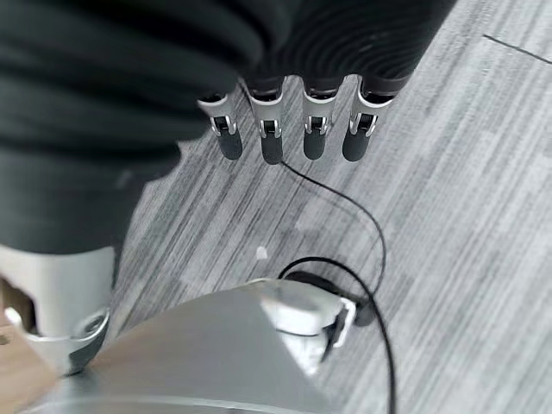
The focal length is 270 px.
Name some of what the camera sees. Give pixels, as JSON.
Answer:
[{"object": "grey striped carpet floor", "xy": [466, 190]}]

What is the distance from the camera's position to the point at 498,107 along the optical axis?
0.525 meters

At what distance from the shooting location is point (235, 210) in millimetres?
580

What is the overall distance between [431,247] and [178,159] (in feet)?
1.855

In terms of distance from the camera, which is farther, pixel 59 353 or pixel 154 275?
pixel 154 275

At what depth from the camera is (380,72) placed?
0.084 meters

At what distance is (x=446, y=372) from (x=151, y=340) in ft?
1.891

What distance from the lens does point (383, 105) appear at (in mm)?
127

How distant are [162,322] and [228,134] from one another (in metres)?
0.119

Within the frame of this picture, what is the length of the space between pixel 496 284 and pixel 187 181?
0.638 metres

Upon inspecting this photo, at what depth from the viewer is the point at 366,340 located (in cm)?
52.1

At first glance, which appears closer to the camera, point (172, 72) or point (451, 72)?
point (172, 72)

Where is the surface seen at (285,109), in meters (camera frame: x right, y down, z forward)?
(0.048, -0.240, 0.583)

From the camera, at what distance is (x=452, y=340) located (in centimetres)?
50.1

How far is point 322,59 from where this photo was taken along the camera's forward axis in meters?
0.075

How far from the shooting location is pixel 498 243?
504 mm

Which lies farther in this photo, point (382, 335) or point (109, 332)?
point (109, 332)

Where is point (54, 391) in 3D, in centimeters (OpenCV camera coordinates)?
(-8.9, 7.2, 11.6)
